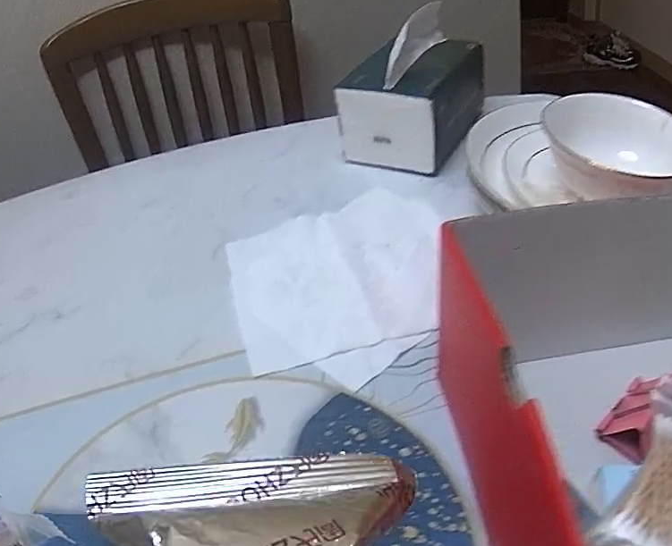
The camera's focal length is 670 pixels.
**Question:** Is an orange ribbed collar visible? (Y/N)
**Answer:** N.

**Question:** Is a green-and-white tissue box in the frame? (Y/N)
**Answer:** Y.

